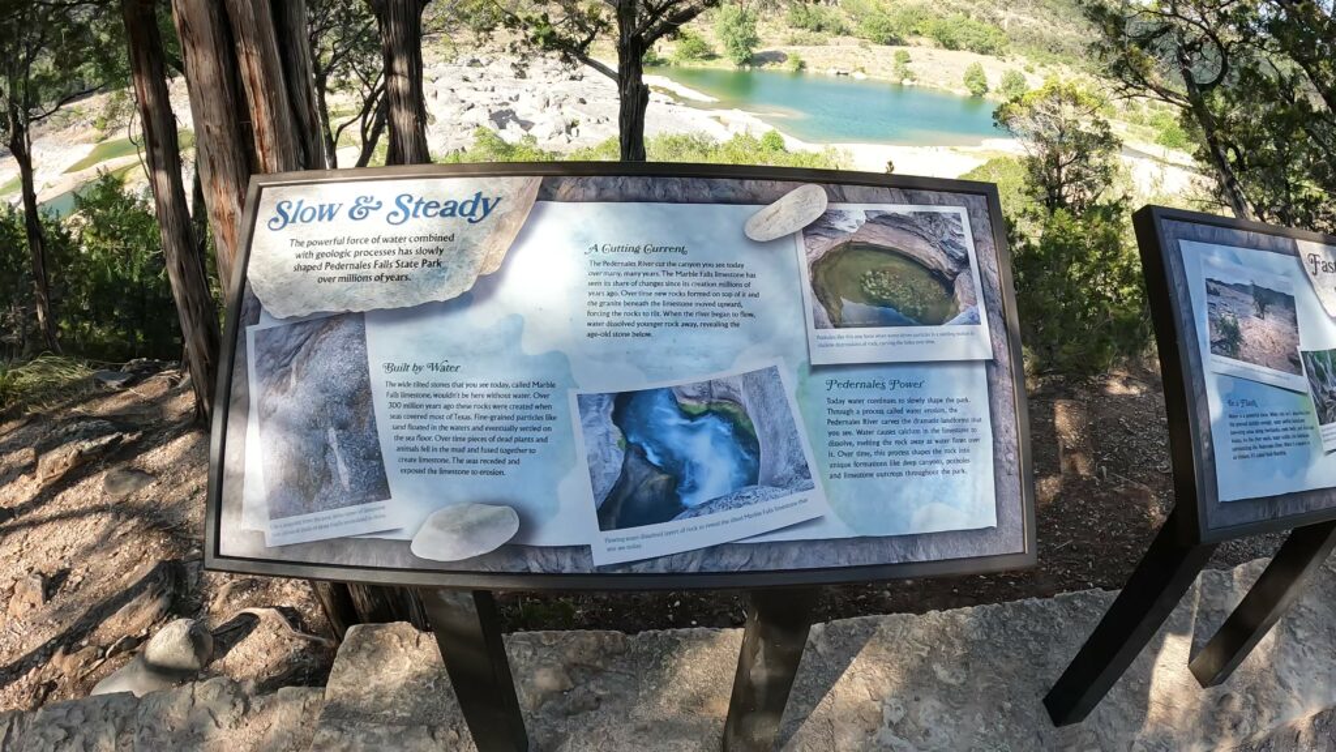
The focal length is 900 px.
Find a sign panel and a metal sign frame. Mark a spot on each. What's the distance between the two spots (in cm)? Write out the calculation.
Sign panel: at (616, 379), depth ≈ 103.1 cm
Metal sign frame: at (592, 577), depth ≈ 100.5 cm
Difference in the image plane ≈ 22.2 cm
Depth difference = 103.1 - 100.5 = 2.6 cm
Straight-line distance = √(difference in the image plane² + depth difference²) = √(22.2² + 2.6²) = 22.4 cm
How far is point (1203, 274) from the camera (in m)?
1.18
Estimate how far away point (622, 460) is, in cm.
102.3
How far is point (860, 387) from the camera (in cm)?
106.9
